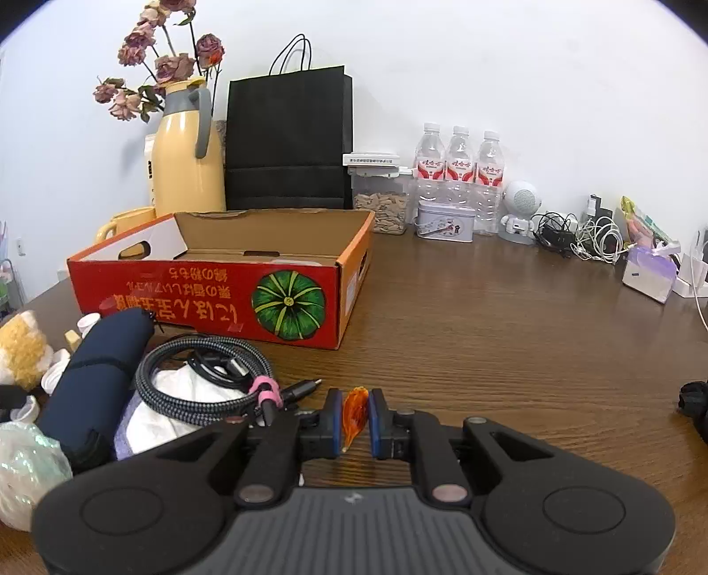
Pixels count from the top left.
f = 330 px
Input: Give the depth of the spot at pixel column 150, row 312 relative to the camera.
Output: Somewhere near 8.6 in.
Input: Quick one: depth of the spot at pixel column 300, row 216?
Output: The depth is 17.0 in.
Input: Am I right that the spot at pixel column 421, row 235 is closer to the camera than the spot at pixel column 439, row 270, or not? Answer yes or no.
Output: no
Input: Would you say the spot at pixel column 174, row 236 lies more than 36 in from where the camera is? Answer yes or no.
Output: no
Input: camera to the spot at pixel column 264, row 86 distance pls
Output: 20.2 in, roughly.
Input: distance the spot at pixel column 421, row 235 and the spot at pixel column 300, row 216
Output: The distance is about 9.6 in.
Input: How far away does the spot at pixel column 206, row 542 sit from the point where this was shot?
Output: Somewhere near 1.6 in.
